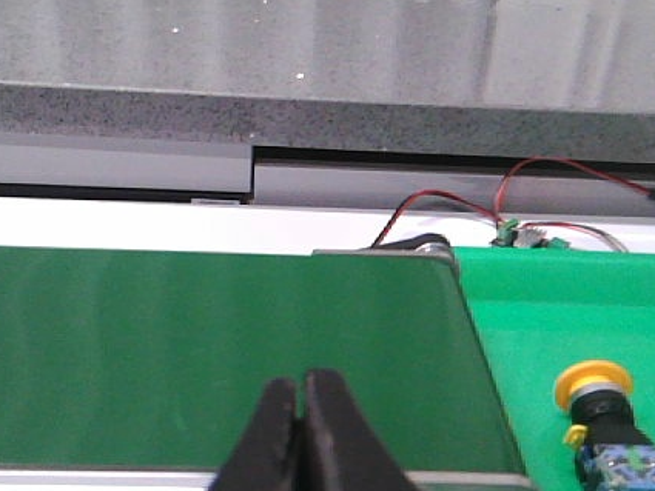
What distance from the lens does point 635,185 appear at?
1.992 feet

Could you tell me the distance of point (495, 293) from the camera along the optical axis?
1.617 feet

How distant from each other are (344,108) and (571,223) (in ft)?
0.621

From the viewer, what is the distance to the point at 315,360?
1.090 ft

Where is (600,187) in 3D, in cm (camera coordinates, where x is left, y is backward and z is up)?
(-21.3, -60.5, 4.6)

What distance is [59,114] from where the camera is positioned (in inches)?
21.12

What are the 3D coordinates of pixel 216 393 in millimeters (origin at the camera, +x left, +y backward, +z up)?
(45, -311, -61)

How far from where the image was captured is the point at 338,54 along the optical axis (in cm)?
63.8

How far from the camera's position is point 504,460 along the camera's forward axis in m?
0.290

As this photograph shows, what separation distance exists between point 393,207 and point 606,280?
175 millimetres

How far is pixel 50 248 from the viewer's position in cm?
39.4

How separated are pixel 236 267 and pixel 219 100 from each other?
0.189 metres

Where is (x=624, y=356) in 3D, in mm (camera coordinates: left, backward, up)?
(-174, -457, -65)

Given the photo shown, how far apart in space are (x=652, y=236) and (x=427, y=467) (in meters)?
0.378

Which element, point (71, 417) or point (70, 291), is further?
point (70, 291)

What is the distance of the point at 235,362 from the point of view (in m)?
0.327

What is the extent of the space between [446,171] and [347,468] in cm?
52.2

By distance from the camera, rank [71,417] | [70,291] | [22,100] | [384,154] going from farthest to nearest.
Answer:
[384,154], [22,100], [70,291], [71,417]

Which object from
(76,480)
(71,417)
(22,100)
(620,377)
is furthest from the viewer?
(22,100)

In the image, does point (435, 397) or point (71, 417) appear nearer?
point (71, 417)

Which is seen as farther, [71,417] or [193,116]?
[193,116]

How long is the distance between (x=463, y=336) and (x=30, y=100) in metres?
0.355

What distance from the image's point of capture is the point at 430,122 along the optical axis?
552 millimetres
